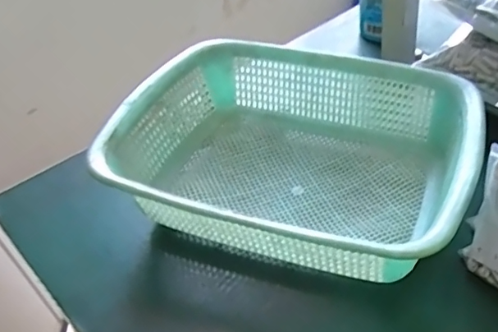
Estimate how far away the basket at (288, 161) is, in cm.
45.4
